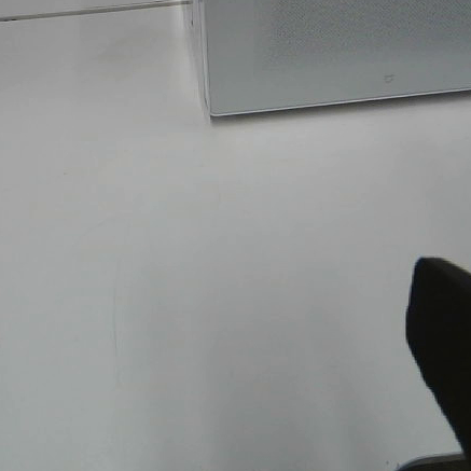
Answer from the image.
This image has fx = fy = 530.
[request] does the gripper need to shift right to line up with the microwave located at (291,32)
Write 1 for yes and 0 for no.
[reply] 1
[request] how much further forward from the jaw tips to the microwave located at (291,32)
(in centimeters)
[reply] approx. 38 centimeters
